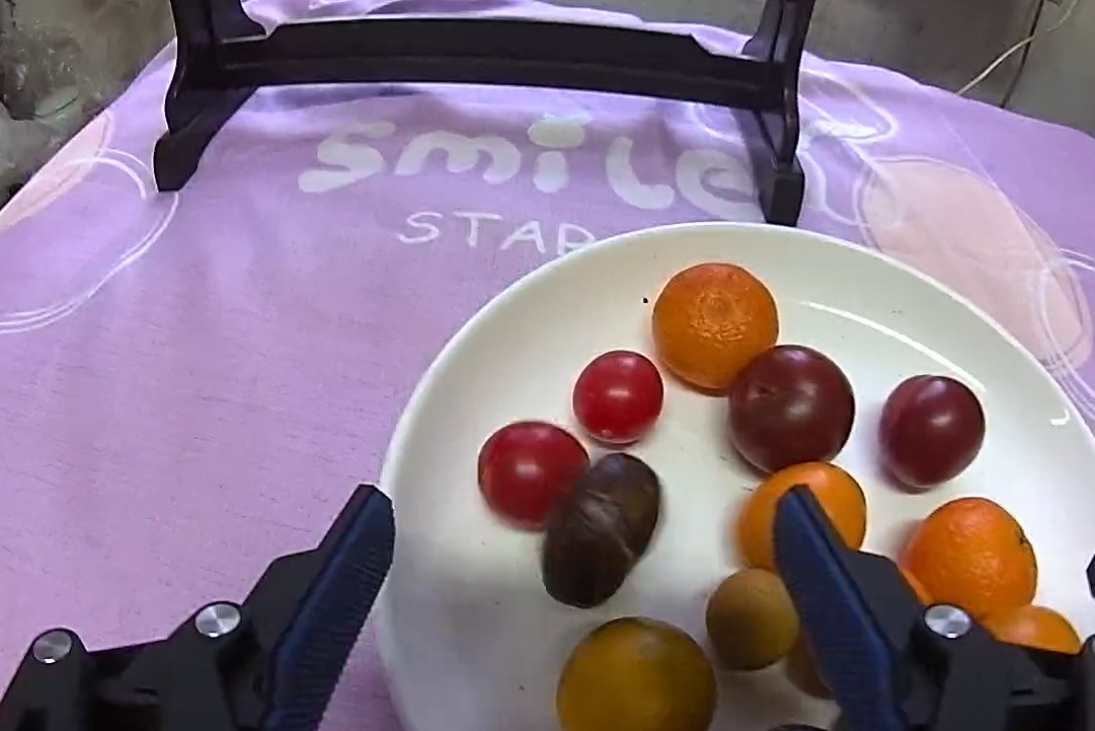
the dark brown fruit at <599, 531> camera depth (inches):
6.1
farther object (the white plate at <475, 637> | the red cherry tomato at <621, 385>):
red cherry tomato
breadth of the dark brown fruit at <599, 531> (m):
0.026
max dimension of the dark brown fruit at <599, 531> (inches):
1.7
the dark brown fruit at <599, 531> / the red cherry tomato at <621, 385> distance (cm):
5.2
